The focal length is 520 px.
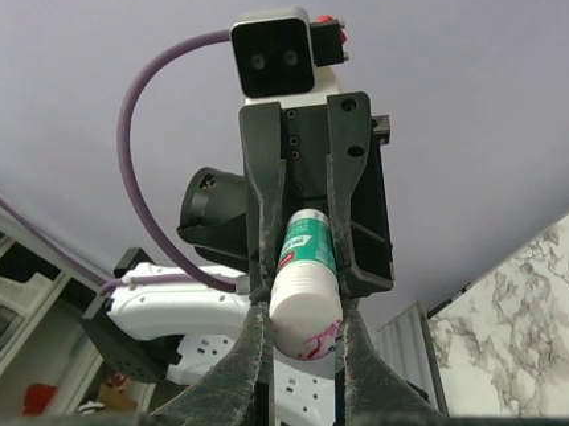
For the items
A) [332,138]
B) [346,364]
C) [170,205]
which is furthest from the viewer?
[170,205]

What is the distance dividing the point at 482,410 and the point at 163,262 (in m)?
0.519

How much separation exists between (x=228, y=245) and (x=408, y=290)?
560mm

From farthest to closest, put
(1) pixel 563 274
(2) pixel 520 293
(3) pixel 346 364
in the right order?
1. (2) pixel 520 293
2. (1) pixel 563 274
3. (3) pixel 346 364

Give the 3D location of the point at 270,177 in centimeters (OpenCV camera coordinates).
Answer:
(-0.6, -1.5, 23.1)

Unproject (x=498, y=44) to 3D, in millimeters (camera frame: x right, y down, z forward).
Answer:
(270, -214, 646)

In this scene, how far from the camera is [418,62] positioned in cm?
66.6

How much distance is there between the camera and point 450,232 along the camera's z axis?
0.780 metres

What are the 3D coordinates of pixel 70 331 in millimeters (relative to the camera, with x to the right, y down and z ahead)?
(-1160, 650, 2905)

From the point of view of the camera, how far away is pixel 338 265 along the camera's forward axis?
180mm

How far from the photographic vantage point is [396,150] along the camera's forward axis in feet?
2.379

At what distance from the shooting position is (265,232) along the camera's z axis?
0.196m

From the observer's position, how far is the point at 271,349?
0.353ft

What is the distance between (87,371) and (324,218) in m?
2.688

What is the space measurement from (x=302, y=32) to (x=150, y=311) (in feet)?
1.000

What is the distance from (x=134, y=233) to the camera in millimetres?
821

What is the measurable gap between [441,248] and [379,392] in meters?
0.750

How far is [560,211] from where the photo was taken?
2.432 ft

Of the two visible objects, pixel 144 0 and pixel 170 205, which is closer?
pixel 144 0

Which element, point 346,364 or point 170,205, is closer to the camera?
point 346,364

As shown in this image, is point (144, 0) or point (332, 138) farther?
point (144, 0)

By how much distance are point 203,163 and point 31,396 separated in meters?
2.274

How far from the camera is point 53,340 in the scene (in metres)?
2.796
